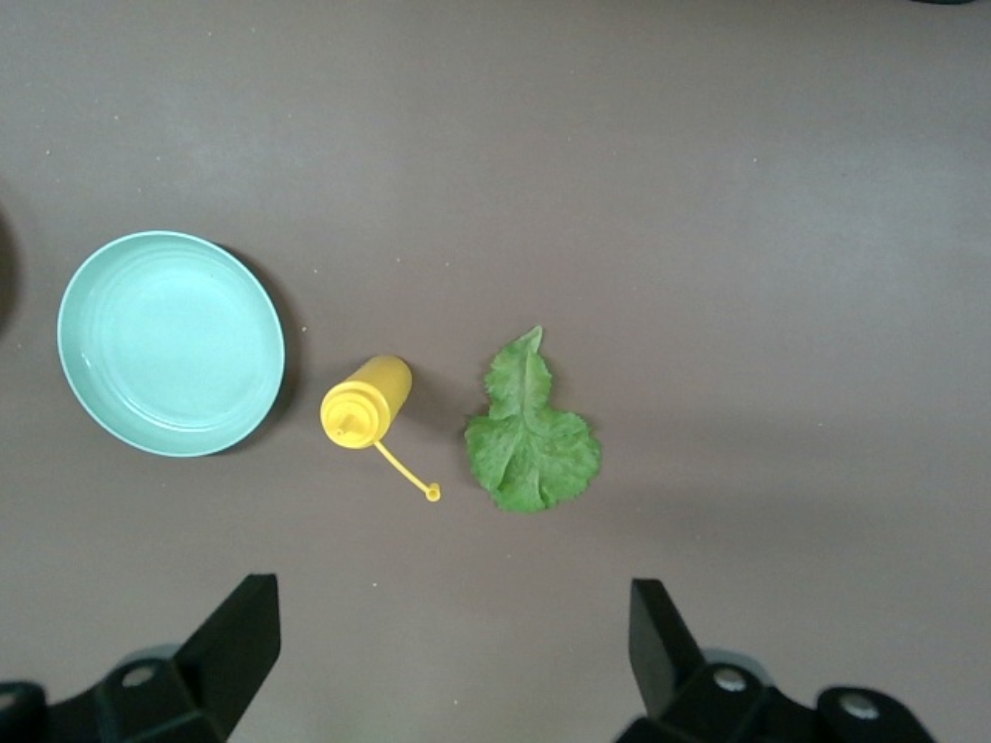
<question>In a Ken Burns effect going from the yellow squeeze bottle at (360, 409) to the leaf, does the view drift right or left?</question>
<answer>Right</answer>
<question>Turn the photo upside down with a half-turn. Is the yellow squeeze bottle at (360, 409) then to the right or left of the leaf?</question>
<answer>Right</answer>
